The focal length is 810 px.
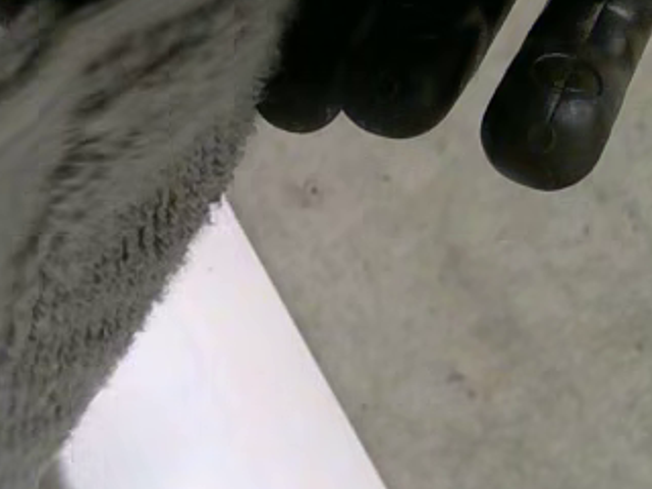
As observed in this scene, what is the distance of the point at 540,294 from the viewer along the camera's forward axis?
665 millimetres

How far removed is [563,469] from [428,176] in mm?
264

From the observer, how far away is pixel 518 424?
681 mm

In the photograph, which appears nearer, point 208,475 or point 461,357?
point 208,475

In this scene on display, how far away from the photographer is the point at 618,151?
0.633m

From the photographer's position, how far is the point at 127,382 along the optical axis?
556 millimetres

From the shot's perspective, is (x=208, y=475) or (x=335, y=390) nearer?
(x=208, y=475)

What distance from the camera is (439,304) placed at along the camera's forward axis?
0.695m

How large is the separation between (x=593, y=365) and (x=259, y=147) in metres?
0.343

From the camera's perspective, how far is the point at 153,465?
1.768 feet

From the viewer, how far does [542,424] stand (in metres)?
0.675

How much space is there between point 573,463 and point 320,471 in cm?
20.5

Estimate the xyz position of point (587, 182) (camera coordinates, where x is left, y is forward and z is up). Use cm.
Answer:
(-20.7, 64.4, 5.0)

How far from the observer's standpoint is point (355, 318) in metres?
0.722

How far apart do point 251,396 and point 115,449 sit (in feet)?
0.477

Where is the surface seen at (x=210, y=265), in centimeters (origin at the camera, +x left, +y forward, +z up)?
(9.8, 68.0, -1.8)

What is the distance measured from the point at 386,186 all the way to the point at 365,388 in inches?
7.09

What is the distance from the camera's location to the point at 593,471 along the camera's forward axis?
66.4 cm

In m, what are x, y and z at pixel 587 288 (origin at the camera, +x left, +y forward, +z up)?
(-0.208, 0.652, -0.034)

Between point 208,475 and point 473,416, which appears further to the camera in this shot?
point 473,416

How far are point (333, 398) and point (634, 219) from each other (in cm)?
29.8
